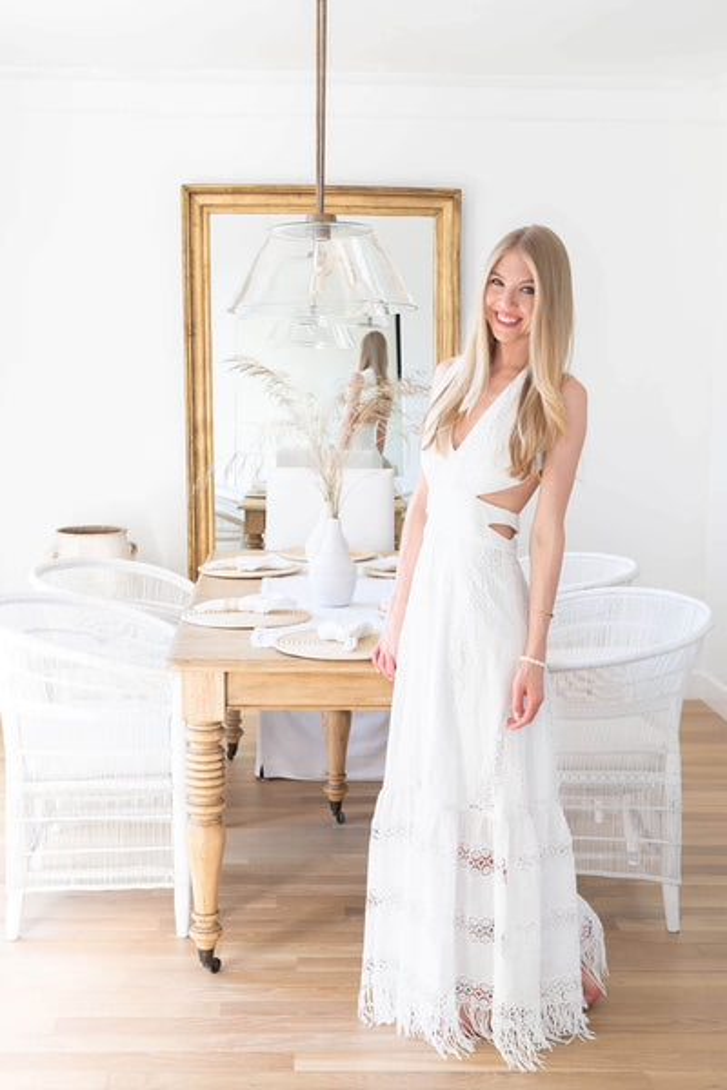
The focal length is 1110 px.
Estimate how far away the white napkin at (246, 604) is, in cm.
296.1
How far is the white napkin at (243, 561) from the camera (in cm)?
369.1
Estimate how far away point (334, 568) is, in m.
3.01
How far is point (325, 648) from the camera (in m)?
2.54
